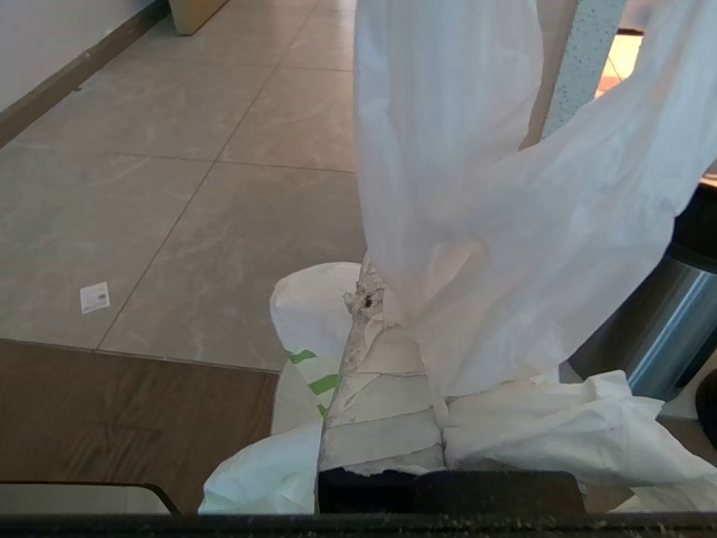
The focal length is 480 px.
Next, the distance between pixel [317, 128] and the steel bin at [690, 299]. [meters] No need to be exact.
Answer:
1.1 metres
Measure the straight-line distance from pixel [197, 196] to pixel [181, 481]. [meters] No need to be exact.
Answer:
0.7 metres
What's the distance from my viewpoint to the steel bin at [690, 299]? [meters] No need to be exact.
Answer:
0.6 metres
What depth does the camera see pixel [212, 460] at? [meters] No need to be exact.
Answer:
0.7 metres
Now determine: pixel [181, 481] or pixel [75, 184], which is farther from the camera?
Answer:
pixel [75, 184]
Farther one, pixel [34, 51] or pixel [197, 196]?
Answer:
pixel [34, 51]
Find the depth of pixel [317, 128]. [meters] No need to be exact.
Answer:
1.4 metres
